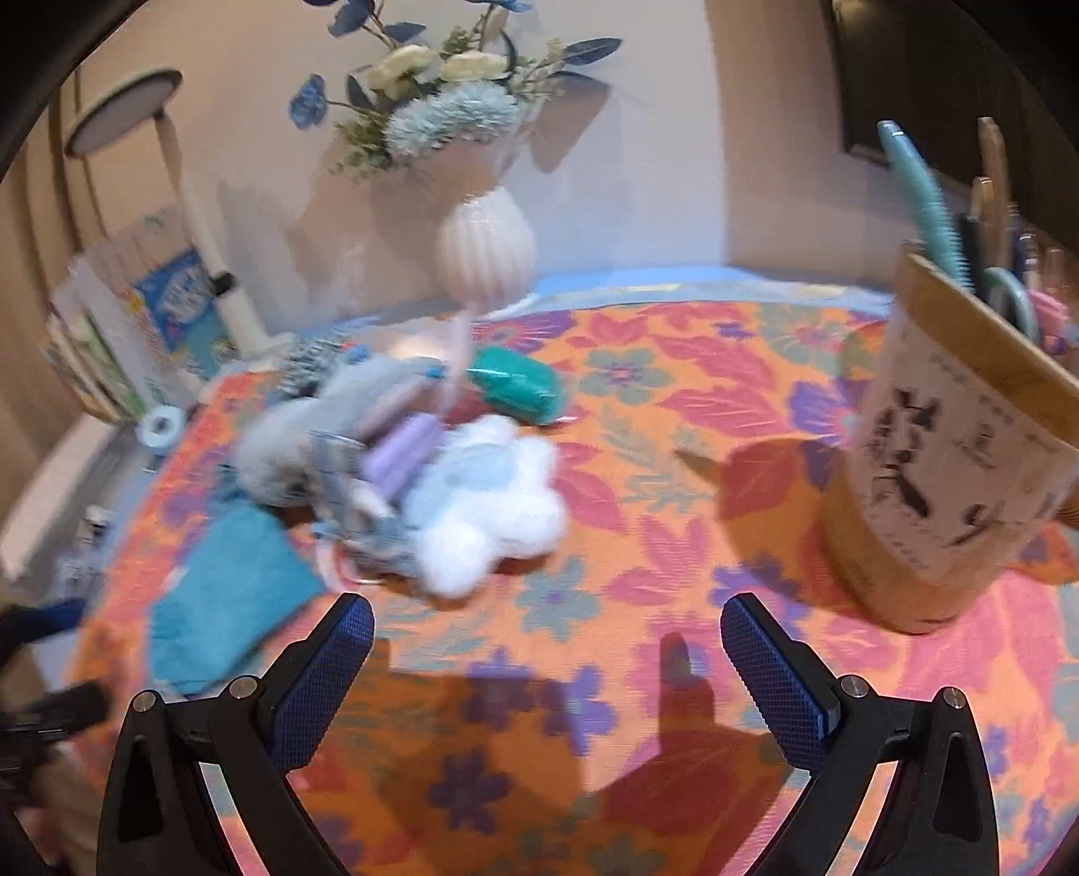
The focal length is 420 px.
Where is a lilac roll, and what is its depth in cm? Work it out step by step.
Pixel: (400, 453)
Opposite edges: (385, 436), (422, 467)
Apparent span = √((422 − 385)² + (467 − 436)²) = 48 px
Physical span ≈ 1.9 cm
Depth = focal length × physical span / apparent span = 420 × 1.9 / 48 = 16.6 cm
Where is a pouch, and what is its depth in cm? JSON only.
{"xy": [224, 599], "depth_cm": 16.0}
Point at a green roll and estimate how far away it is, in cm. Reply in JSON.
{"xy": [516, 384], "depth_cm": 21.5}
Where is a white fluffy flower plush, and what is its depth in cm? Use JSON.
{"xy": [492, 505], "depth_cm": 15.0}
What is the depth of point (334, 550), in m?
0.194
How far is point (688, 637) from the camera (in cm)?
13.6
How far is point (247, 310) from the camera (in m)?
0.410
